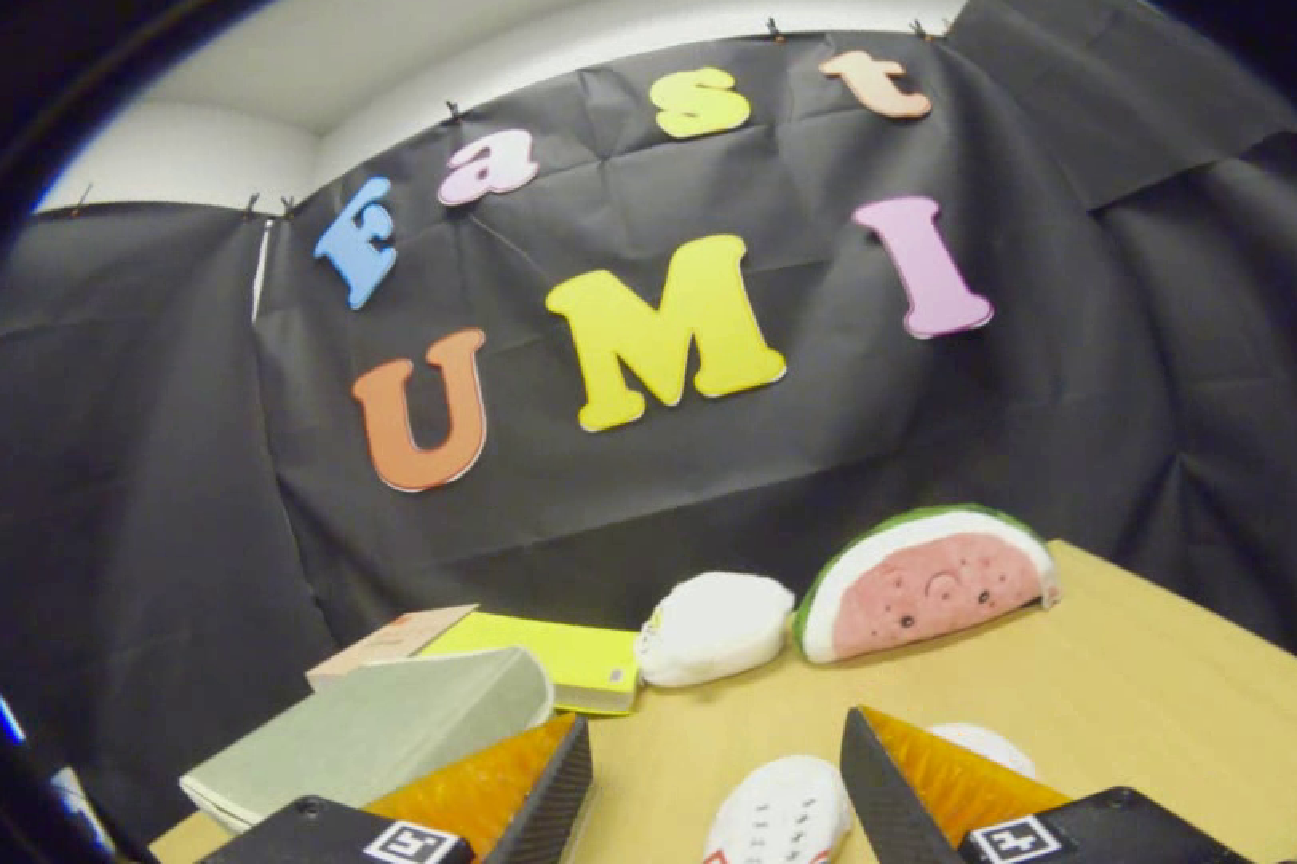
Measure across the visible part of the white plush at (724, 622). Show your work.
Actual size ≈ 18.7 cm
Opposite edges: (633, 648), (795, 602)
Size in the image = √((795 − 633)² + (648 − 602)²) = 168 px
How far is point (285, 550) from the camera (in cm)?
76.1
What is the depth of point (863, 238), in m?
0.72
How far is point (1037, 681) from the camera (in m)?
0.34
